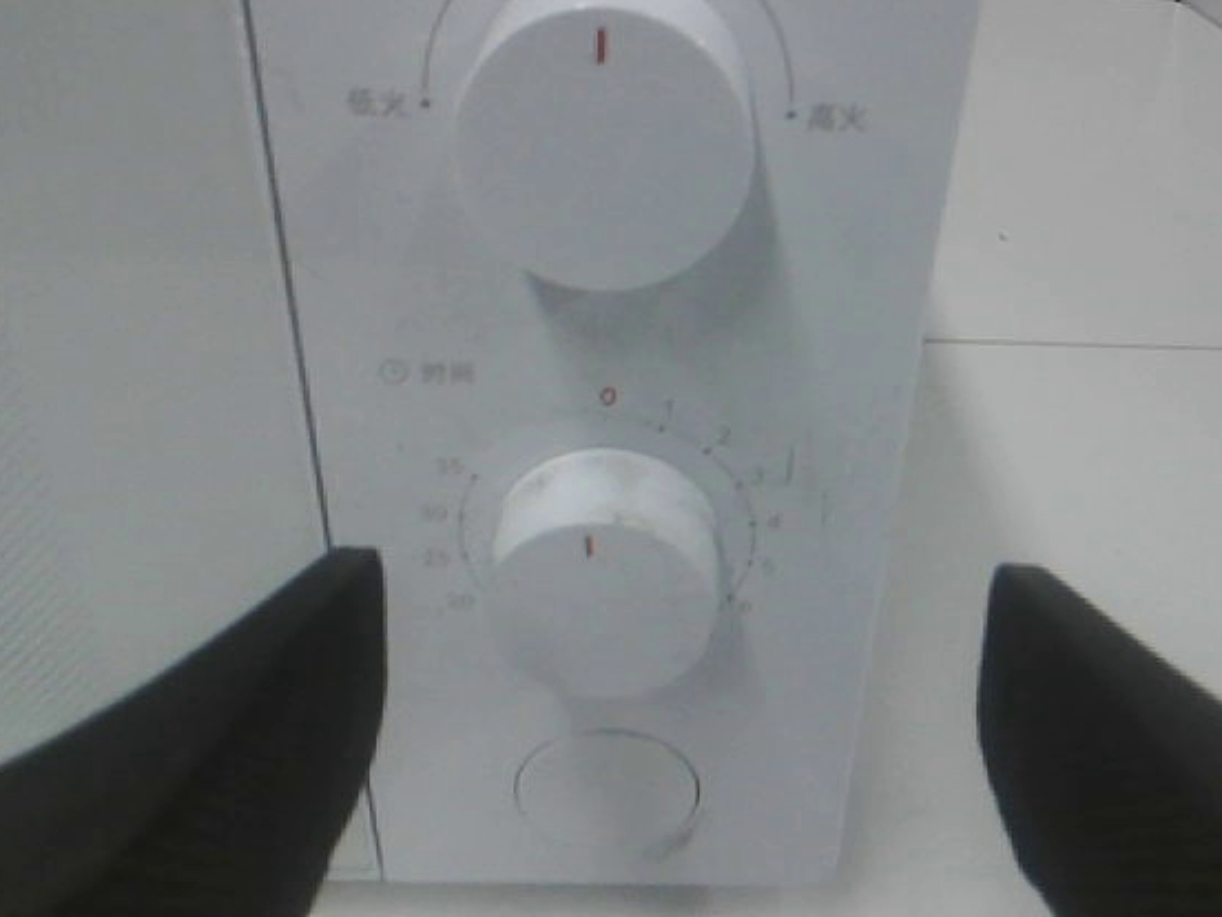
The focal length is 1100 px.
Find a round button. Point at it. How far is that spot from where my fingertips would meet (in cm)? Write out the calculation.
Where the fingertips would meet: at (696, 628), depth ≈ 12.0 cm
Round button: at (609, 791), depth ≈ 19.3 cm
Forward = object depth − fingertip depth = 19.3 − 12.0 = 7.3 cm
Right of the fingertips ≈ -1.5 cm
Down from the fingertips ≈ 4.7 cm
Straight-line distance = √(forward² + right² + down²) = √(7.3² + (-1.5)² + 4.7²) = 8.8 cm
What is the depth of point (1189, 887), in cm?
8.1
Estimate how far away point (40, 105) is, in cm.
13.4
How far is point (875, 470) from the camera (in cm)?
16.5
